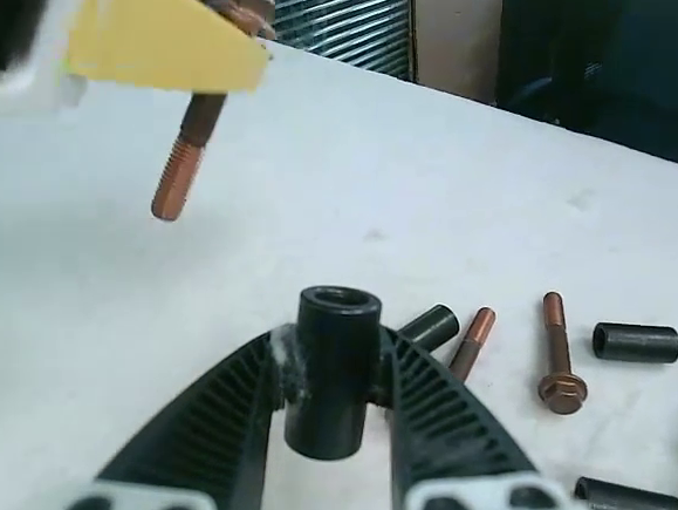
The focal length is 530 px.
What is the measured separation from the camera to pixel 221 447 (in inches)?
3.57

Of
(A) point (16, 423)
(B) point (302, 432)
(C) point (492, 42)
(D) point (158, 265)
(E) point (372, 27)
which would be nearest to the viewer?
(B) point (302, 432)

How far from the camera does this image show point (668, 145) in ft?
1.549

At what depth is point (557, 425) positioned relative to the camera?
232 millimetres

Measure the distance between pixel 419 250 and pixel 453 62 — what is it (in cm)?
145.6

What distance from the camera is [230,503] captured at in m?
0.080

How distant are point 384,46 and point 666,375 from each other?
1.236 meters

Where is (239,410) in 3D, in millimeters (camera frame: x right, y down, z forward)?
(-19, 29, 100)

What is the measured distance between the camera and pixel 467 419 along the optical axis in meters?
0.096

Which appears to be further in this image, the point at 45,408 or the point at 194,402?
the point at 45,408

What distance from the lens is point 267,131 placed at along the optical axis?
45.4 centimetres

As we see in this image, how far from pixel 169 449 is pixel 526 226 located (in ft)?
1.014

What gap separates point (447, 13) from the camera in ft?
4.844

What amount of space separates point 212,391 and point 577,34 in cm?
60.3

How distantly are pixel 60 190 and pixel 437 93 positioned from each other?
13.73 inches

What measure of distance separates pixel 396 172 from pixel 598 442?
239 mm

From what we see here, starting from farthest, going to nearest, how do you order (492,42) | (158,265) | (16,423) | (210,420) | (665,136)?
(492,42) → (665,136) → (158,265) → (16,423) → (210,420)

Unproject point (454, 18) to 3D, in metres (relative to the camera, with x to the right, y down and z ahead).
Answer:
(0.333, -0.680, 1.519)

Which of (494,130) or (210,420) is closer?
(210,420)

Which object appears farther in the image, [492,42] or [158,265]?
[492,42]

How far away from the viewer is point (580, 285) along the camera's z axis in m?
0.307

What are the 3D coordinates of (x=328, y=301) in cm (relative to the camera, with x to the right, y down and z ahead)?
(-0.2, 1.1, 11.8)

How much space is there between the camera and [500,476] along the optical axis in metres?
0.081
